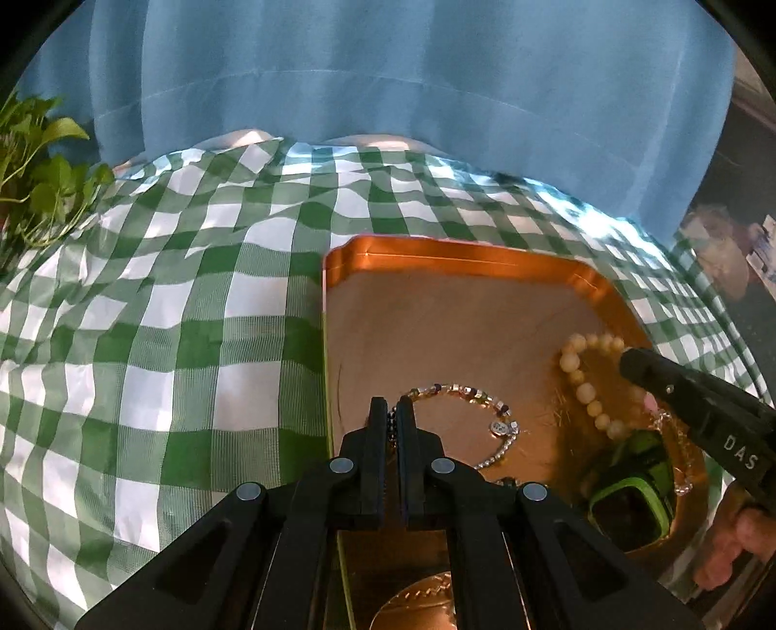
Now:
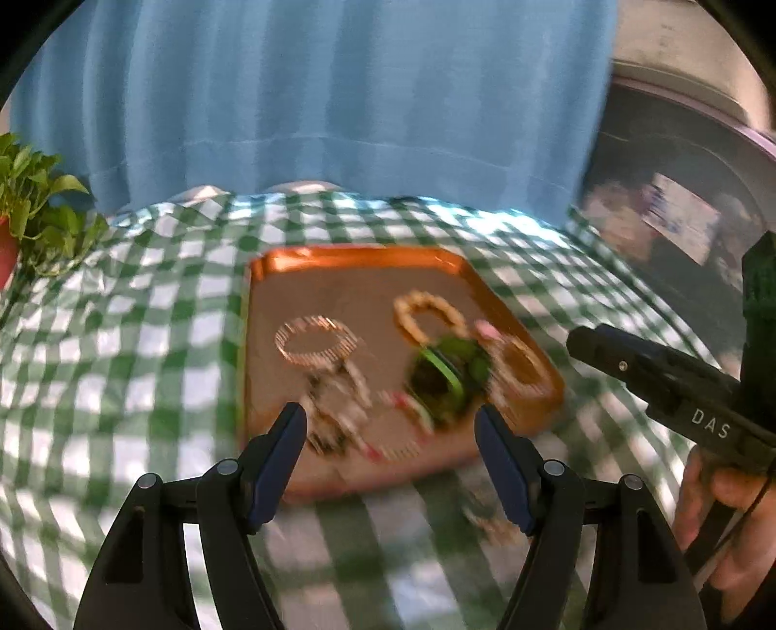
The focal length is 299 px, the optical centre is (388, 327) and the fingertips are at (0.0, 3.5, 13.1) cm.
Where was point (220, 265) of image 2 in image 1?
[267, 251]
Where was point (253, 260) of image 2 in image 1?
[330, 253]
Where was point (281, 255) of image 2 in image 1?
[371, 245]
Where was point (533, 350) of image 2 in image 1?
[682, 428]
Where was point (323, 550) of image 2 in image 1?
out of view
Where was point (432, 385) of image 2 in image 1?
[631, 507]
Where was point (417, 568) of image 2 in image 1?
out of view
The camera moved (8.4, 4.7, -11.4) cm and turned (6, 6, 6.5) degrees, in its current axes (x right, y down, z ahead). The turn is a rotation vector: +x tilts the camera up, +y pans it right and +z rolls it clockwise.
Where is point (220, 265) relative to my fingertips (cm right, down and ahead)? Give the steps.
Match in image 1: (267, 251)
Lens distortion: too large to triangulate
Depth by eye ≈ 27.5 cm
Right of the camera ≈ -17.8 cm
Down from the camera ≈ -6.6 cm
Offset = (right, down, depth) − fingertips = (-17.8, -6.6, 27.5) − (0.0, 3.5, 13.1) = (-17.8, -10.1, 14.4) cm
Would the fingertips close on that exact spot? no
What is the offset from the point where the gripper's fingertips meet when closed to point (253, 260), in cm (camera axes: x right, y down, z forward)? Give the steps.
Match in image 1: (330, 253)
Lens distortion: too large to triangulate
Depth by eye ≈ 27.8 cm
Right of the camera ≈ -13.8 cm
Down from the camera ≈ -6.8 cm
Offset = (right, down, depth) − fingertips = (-13.8, -6.8, 27.8) − (0.0, 3.5, 13.1) = (-13.8, -10.3, 14.7) cm
Would the fingertips close on that exact spot? no
